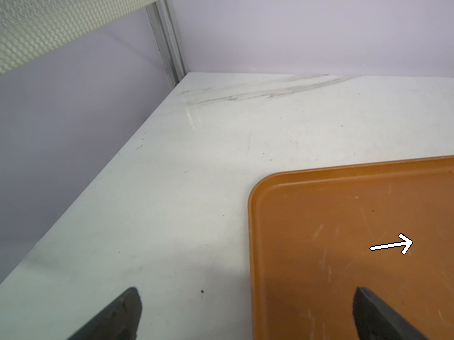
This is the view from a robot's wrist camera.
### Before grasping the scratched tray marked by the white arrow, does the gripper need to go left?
no

